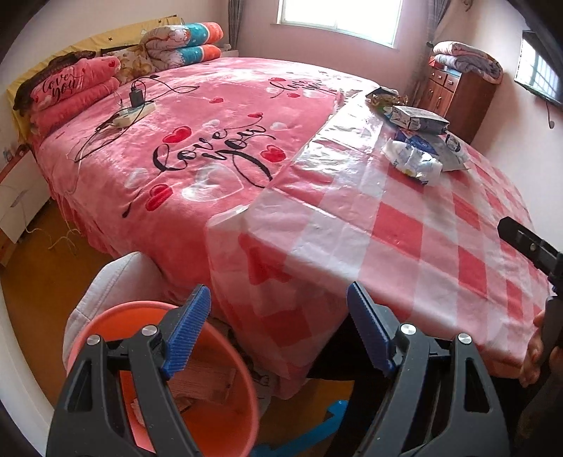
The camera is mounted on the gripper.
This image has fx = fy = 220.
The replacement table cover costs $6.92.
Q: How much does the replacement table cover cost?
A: The replacement table cover costs $6.92.
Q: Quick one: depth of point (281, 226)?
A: As far as I can tell, point (281, 226) is 184mm from the camera.
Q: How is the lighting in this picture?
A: The room is lit by daylight, and the window looks very bright and washed out.
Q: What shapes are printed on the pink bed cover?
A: The bed cover has red hearts and dark curling lines printed on it.
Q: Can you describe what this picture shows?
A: A dark gripper with blue tips is in a bedroom, in front of a pink bed and a table with a red and white checked cover, with an orange tub below.
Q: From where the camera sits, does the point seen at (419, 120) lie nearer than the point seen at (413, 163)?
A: no
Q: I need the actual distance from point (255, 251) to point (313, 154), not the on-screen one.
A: A straight line from point (255, 251) to point (313, 154) would be 146mm long.
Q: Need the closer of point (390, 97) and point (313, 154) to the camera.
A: Of point (390, 97) and point (313, 154), the shallower in depth is point (313, 154).
